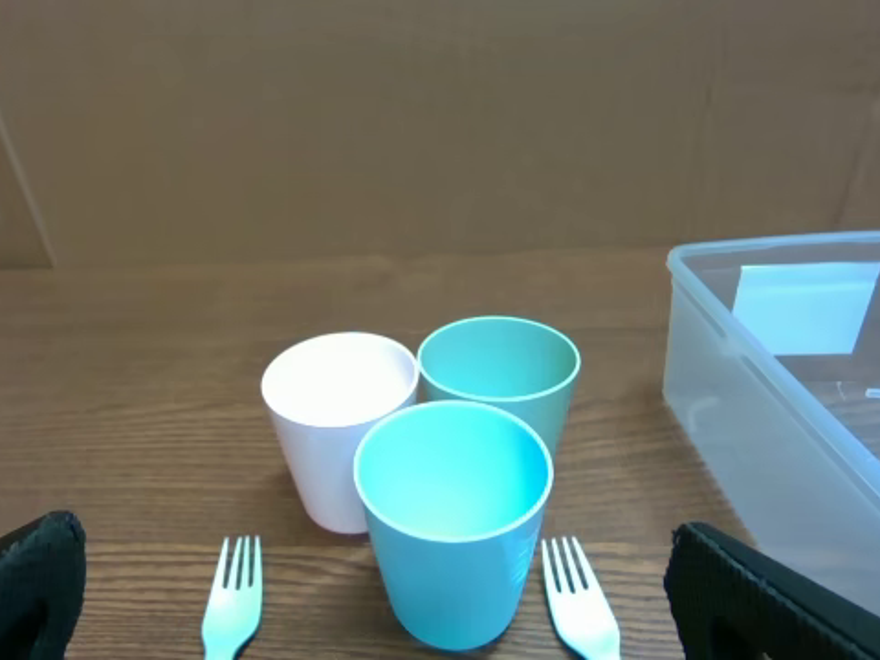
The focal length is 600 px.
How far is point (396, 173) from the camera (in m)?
0.577
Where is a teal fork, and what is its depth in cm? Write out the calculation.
Pixel: (235, 596)
Edge pixels: (209, 598), (261, 598)
Apparent span = 261 − 209 = 52 px
Physical span ≈ 2.4 cm
Depth = focal length × physical span / apparent span = 600 × 2.4 / 52 = 27.7 cm
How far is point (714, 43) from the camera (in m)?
0.499
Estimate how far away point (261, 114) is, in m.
0.556
